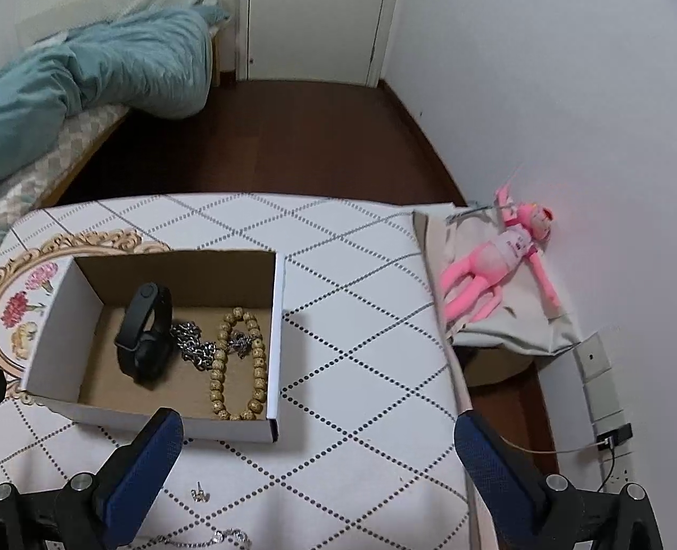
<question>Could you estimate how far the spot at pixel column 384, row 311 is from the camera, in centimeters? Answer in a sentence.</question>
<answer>In camera coordinates, the spot at pixel column 384, row 311 has a depth of 29.3 cm.</answer>
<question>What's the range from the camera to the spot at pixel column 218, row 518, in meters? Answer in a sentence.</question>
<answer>Measured from the camera, the spot at pixel column 218, row 518 is 0.164 m away.</answer>
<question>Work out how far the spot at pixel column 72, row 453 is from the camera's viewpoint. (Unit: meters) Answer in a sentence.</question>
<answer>The distance from the camera to the spot at pixel column 72, row 453 is 0.164 m.</answer>
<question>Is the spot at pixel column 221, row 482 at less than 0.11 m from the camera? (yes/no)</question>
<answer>no</answer>
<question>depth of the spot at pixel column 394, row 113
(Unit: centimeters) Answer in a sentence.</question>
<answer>The distance between the lens and the spot at pixel column 394, row 113 is 170.5 cm.</answer>
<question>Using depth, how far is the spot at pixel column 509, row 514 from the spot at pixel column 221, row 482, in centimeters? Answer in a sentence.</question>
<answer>The spot at pixel column 221, row 482 lies at a distance from the spot at pixel column 509, row 514 of about 19.4 cm.</answer>
